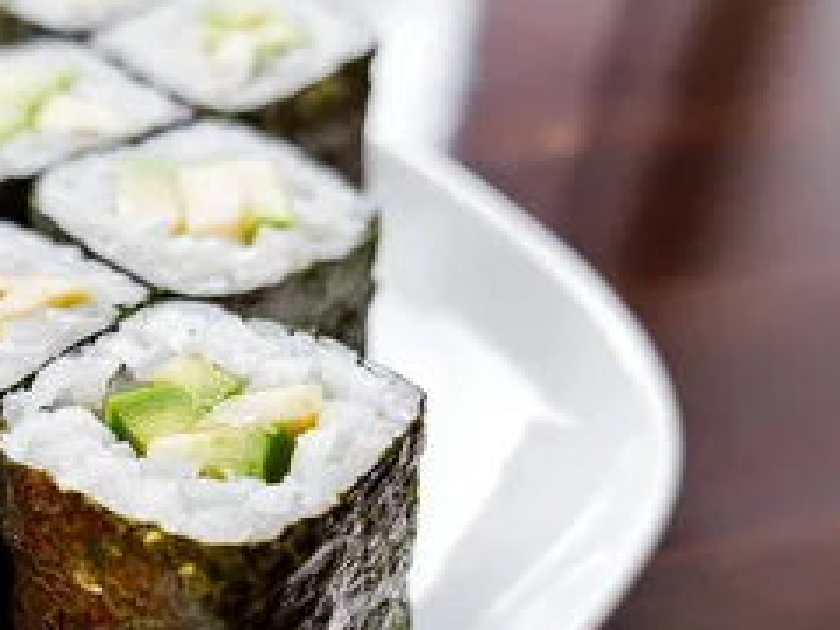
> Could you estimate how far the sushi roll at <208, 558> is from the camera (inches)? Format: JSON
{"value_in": 6.9}
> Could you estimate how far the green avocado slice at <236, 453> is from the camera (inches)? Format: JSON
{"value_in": 7.2}
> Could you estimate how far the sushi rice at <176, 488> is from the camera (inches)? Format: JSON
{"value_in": 7.1}
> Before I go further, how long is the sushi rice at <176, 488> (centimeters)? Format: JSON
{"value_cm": 2.8}
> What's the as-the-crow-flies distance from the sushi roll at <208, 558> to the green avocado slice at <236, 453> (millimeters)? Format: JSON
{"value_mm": 11}
